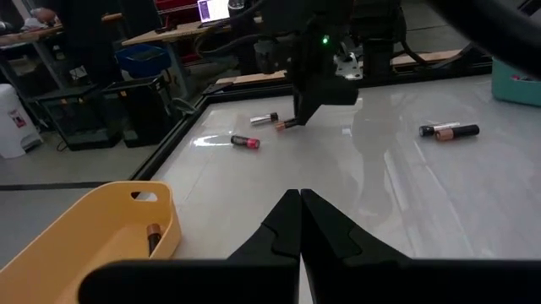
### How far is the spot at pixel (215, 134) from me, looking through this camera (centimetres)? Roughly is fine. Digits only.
48

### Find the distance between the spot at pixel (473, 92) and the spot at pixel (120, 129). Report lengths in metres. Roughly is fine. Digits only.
2.64

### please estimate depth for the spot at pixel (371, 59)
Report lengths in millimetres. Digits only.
524

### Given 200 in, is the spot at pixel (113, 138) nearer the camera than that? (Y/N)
Y

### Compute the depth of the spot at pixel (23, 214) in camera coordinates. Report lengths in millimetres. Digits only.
1820

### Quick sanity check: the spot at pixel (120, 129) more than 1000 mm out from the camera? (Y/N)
Y

